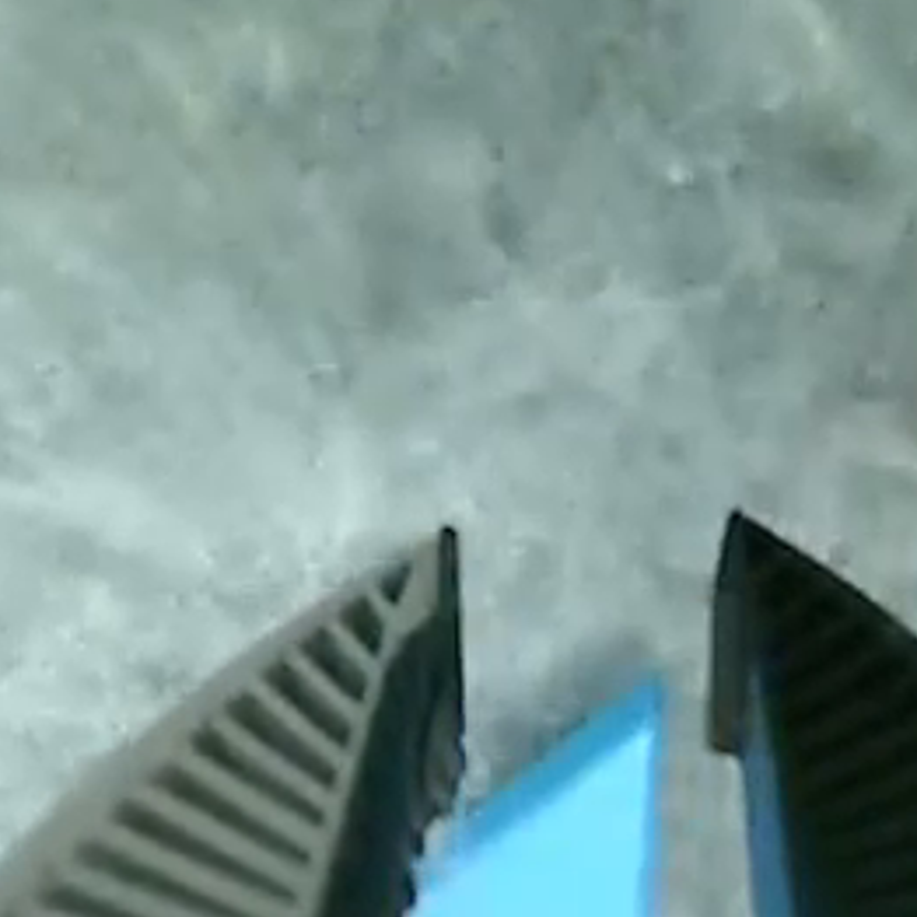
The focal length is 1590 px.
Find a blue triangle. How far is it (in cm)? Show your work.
Position in the image: (537, 904)
Edges: (448, 837), (654, 842)
Size in pixels = sqrt((654 - 448)**2 + (842 - 837)**2) = 206 px
Real size ~ 1.9 cm
Distance from the camera = focal length * real size / size in pixels = 1590 * 1.9 / 206 = 14.7 cm
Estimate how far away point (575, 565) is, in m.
0.140
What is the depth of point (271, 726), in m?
0.102
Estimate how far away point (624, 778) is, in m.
0.145
